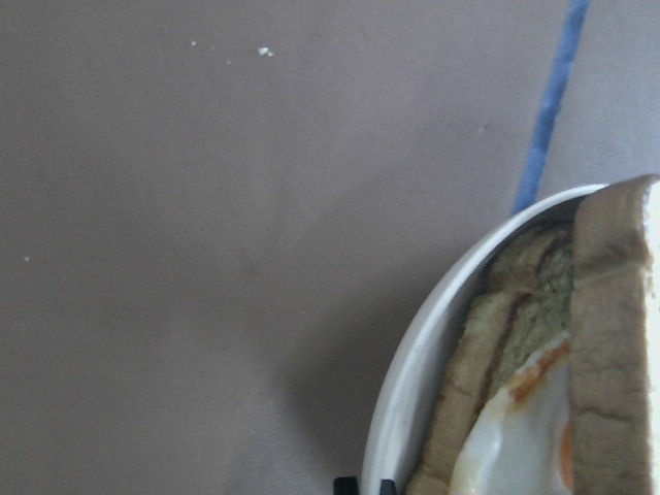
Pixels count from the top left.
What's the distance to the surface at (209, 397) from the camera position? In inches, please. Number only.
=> 8.2
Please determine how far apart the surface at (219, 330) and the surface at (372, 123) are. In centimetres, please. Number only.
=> 11.8
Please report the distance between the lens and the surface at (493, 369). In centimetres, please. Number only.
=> 16.5
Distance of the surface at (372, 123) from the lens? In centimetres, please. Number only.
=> 22.6
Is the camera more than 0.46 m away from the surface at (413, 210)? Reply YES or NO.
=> NO.
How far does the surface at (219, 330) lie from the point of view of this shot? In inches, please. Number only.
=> 8.2
